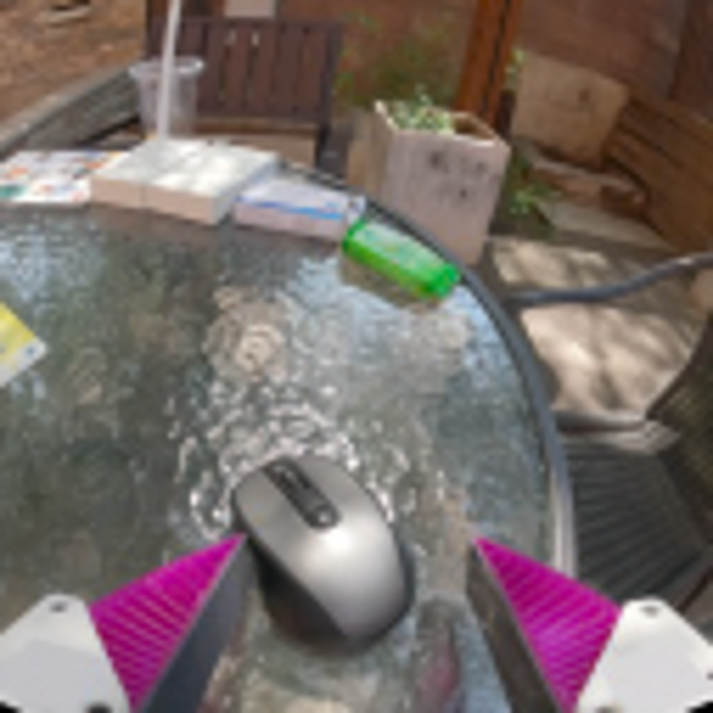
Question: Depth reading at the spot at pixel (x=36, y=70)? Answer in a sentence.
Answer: The spot at pixel (x=36, y=70) sits about 2381 millimetres away.

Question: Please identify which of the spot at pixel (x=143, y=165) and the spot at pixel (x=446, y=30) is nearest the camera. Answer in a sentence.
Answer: The spot at pixel (x=143, y=165) is nearer.

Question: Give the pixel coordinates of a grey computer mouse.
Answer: (x=317, y=541)

